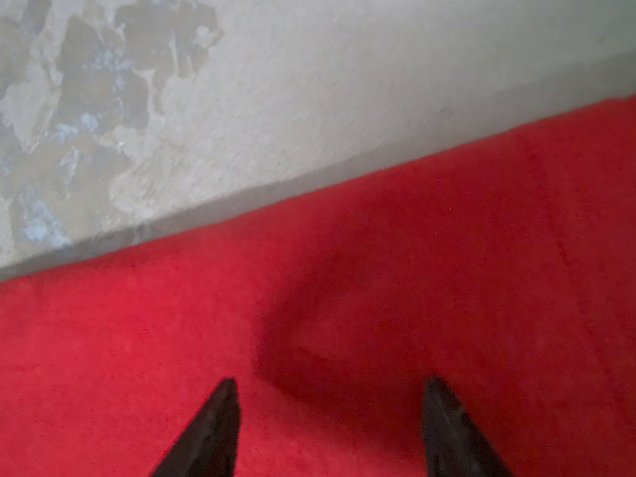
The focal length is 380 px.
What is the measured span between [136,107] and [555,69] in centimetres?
12.1

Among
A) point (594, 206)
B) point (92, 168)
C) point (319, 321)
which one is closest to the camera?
point (594, 206)

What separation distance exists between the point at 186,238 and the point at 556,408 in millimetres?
107

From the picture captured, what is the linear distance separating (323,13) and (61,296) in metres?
0.12

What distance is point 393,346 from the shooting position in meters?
0.10

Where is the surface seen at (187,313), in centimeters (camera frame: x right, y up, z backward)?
(-3.9, -2.0, -11.7)

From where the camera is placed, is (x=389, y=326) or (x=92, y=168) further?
(x=92, y=168)

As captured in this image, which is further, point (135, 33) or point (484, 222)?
point (135, 33)

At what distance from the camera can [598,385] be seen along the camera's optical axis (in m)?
0.09

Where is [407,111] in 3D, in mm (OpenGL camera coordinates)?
(24, 32, -96)

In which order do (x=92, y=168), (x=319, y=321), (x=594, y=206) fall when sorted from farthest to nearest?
(x=92, y=168) → (x=319, y=321) → (x=594, y=206)

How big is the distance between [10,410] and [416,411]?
143 mm

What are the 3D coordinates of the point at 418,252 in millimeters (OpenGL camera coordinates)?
(26, -3, -96)

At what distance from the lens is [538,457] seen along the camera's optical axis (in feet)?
0.31

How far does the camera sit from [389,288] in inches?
3.89

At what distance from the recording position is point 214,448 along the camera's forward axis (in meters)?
0.08

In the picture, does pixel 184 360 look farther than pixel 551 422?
Yes

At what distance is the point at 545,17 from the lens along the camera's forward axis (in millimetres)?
85

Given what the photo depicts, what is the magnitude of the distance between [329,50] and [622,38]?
0.07 meters

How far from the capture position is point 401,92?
0.10 m

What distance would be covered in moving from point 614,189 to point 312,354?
83 mm

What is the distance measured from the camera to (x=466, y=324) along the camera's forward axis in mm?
95

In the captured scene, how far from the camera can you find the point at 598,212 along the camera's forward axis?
0.274ft
